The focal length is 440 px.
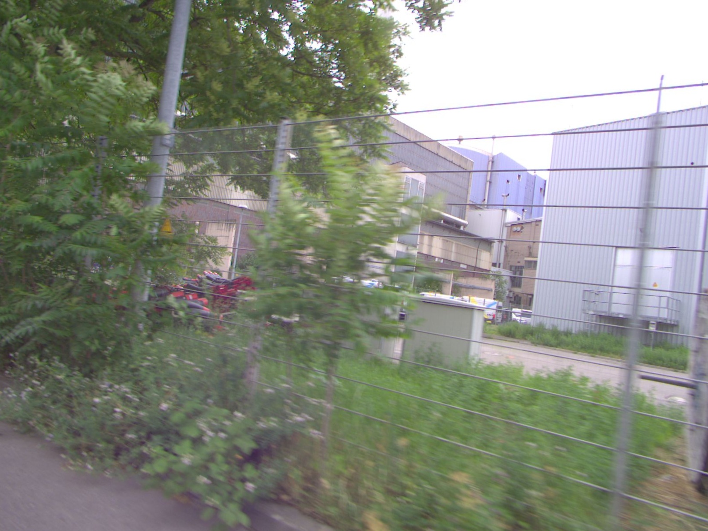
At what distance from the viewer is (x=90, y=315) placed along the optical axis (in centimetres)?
384

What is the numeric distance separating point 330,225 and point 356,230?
0.31 metres

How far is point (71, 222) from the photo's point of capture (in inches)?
145

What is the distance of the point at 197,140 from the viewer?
568 cm

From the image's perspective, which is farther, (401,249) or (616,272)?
(616,272)

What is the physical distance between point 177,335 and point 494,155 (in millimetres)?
6376

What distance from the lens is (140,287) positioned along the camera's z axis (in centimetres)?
385

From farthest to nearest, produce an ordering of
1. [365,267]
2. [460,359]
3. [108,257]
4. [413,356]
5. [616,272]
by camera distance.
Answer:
[616,272], [413,356], [460,359], [108,257], [365,267]

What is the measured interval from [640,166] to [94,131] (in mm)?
4294

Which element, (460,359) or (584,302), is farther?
(584,302)

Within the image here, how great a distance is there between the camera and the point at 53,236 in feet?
12.4

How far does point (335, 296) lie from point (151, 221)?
2062mm

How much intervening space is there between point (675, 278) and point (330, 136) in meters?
25.4

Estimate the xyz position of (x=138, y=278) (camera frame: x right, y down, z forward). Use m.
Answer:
(-2.32, 0.14, 4.65)

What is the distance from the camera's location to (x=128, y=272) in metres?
4.13

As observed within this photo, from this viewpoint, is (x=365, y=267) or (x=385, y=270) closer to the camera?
(x=385, y=270)

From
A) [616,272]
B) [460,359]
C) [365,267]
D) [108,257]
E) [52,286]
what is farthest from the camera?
[616,272]

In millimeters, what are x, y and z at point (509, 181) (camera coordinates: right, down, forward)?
(917, -477, 2612)

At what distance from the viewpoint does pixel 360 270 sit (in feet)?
9.11

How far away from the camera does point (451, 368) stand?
22.0 ft

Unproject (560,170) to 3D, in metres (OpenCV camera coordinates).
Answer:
(1.15, -0.51, 2.47)

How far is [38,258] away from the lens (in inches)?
152

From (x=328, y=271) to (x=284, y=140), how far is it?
1413 mm
